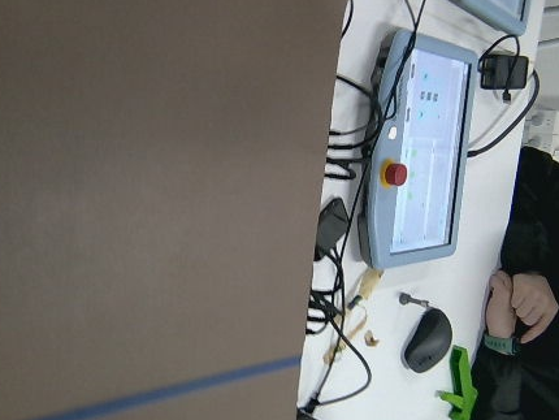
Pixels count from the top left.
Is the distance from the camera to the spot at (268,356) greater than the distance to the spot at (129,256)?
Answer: Yes
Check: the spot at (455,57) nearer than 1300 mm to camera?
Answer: Yes
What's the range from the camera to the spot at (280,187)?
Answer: Roughly 507 mm
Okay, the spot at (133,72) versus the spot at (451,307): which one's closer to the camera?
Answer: The spot at (133,72)
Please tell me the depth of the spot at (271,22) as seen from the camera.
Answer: Roughly 469 mm
